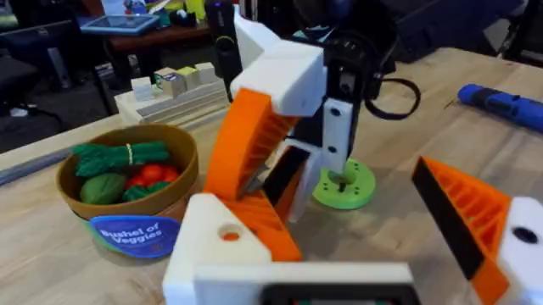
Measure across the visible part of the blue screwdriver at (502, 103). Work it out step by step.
Physical size ≈ 4.5 cm
Edge pixels: (498, 117), (507, 92)
Apparent size = √((507 − 498)² + (117 − 92)²) = 27 px
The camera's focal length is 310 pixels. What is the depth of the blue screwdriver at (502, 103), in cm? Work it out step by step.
Depth = focal length × physical size ÷ apparent size = 310 × 4.5 ÷ 27 = 51.7 cm
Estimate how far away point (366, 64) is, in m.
0.20
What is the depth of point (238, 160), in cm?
12.4
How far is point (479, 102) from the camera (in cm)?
56.9
